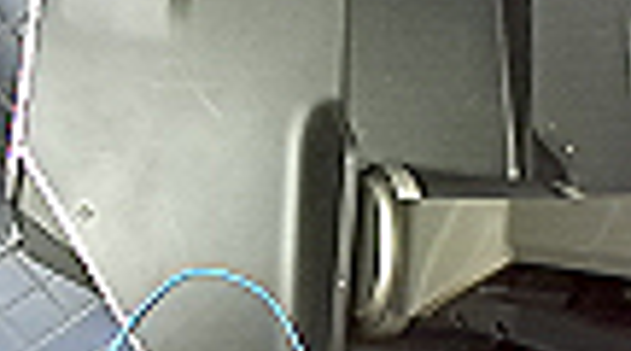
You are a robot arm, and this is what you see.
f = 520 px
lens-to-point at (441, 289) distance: 28.3 cm
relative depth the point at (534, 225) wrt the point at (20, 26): -43.9 cm
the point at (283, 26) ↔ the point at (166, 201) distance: 16.8 cm
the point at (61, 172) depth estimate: 37.1 cm
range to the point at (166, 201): 38.4 cm
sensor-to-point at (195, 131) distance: 40.0 cm
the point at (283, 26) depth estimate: 43.7 cm
